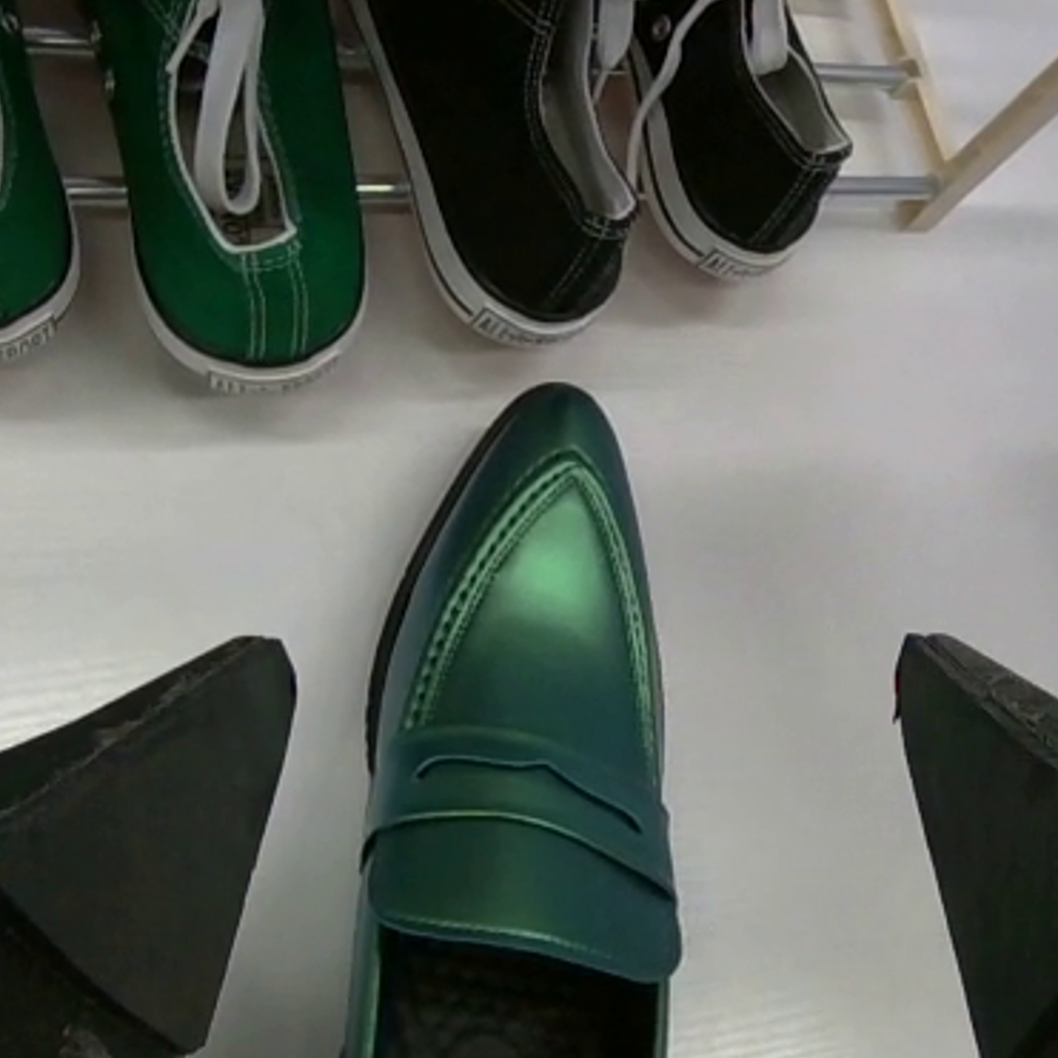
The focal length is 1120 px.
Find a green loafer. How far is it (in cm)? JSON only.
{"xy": [517, 945], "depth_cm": 26.7}
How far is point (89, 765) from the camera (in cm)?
9.8
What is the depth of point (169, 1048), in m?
0.113
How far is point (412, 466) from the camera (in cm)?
39.5
